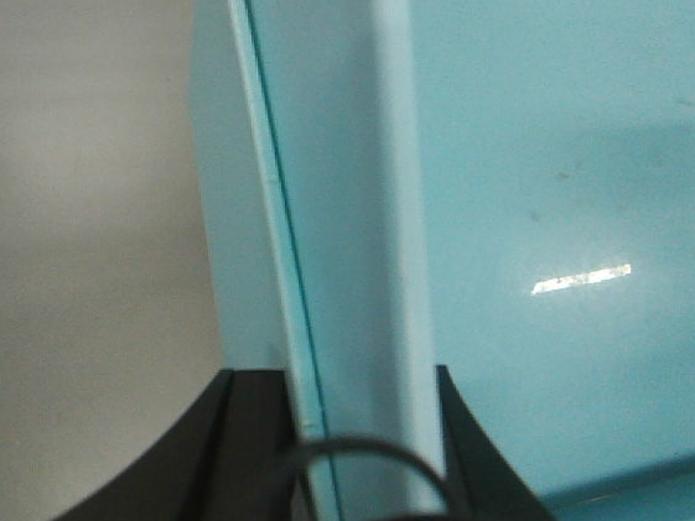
Depth estimate for the blue bin at (533, 144), please. Roughly is fine.
19 centimetres.
Depth estimate for the point at (275, 264), please. Roughly is fine.
11 centimetres.
Depth estimate for the point at (231, 189), please. Roughly is fine.
15 centimetres.
Depth estimate for the point at (534, 458), please. Roughly is fine.
18 centimetres.
Depth estimate for the point at (223, 225), please. Roughly is fine.
18 centimetres.
Depth estimate for the point at (617, 144), please. Roughly is fine.
20 centimetres.
What distance separates the point at (292, 504) from the camera? Roughly is fine.
10 centimetres.
